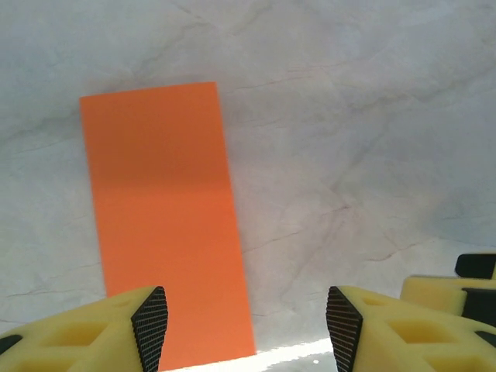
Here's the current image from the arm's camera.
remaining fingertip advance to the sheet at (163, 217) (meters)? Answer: Around 0.119m forward.
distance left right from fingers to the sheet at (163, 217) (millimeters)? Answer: 58mm to the left.
